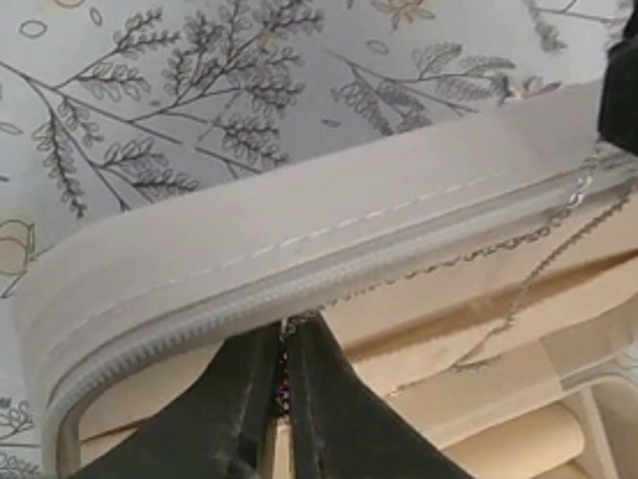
pixel (350, 327) or pixel (447, 424) nearer to camera -> pixel (350, 327)
Taking pixel (139, 461) as the reference, how far behind it is pixel (401, 311) in depth? -> 9.6 cm
Say the depth of pixel (424, 251). -> 12.7 cm
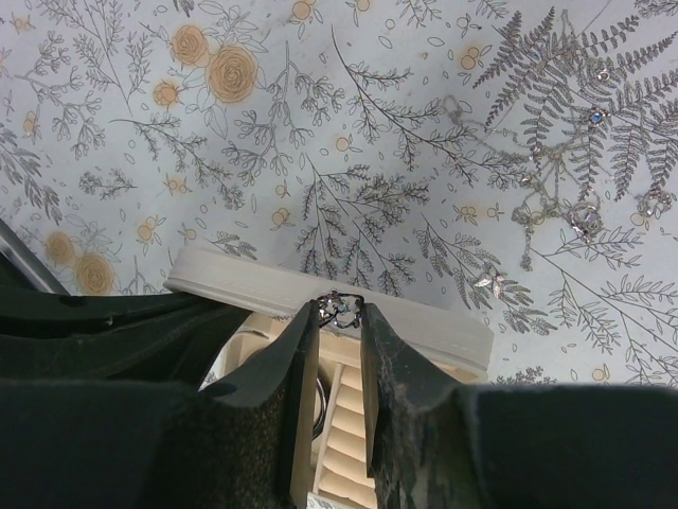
Say the depth of pixel (493, 119). -> 25.7 cm
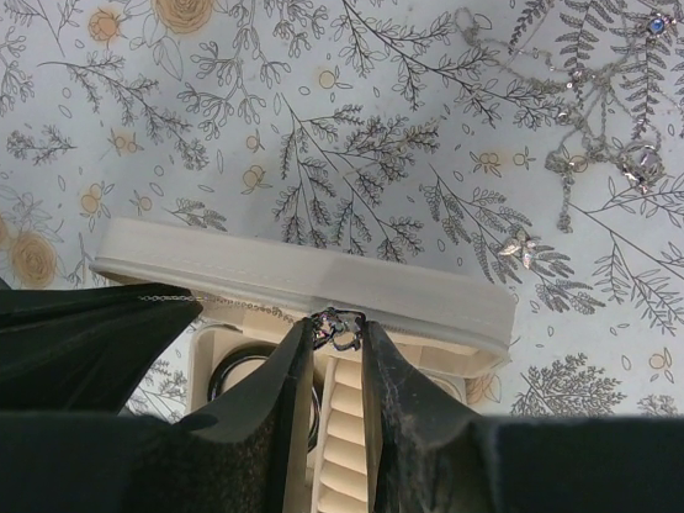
Say the depth of pixel (636, 432). -> 3.3 cm
